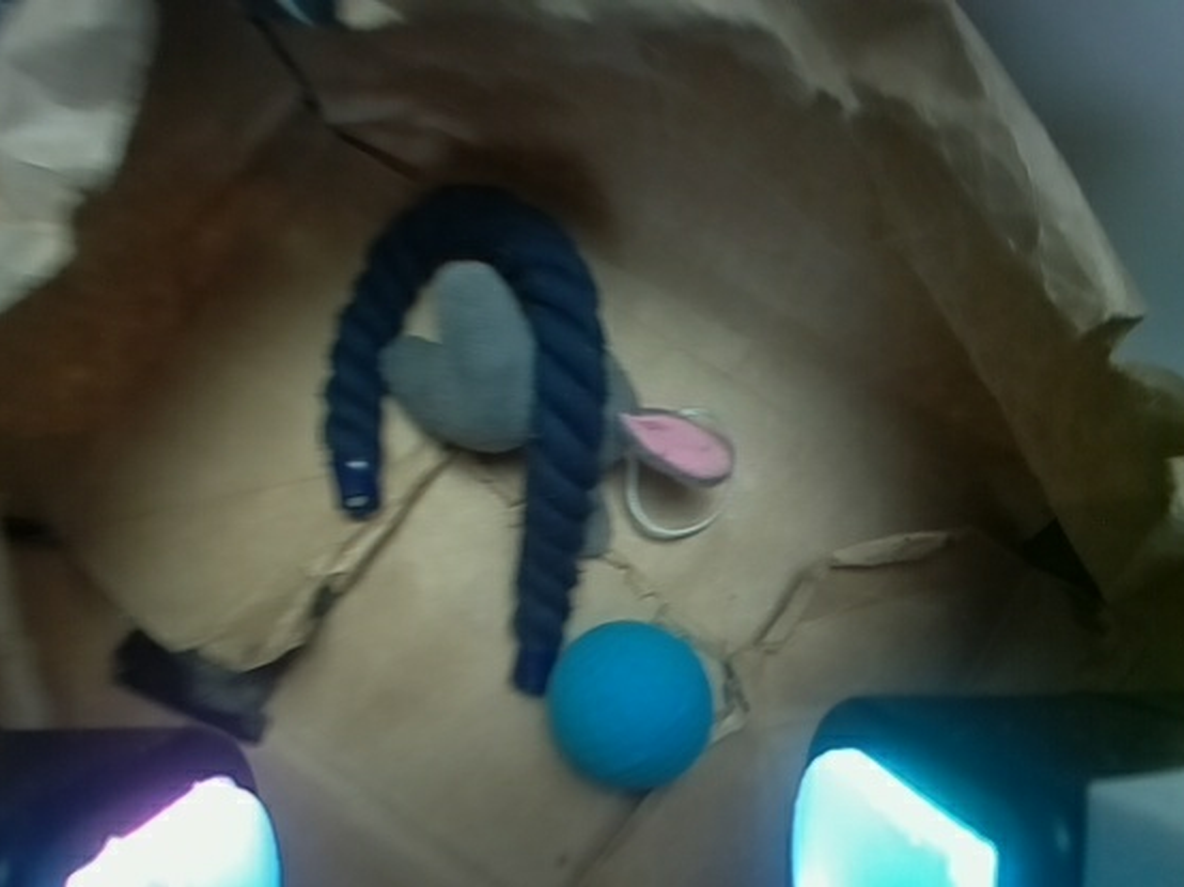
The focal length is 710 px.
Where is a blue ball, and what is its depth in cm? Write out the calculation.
Pixel: (633, 702)
Opposite edges: (555, 667), (708, 744)
Size in pixels = sqrt((708 - 555)^2 + (744 - 667)^2) = 171 px
Physical size: about 4.1 cm
Distance = focal length * physical size / size in pixels = 710 * 4.1 / 171 = 17.0 cm
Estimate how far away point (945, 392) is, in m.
0.176
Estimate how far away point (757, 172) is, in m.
0.162
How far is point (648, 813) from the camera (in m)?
0.187
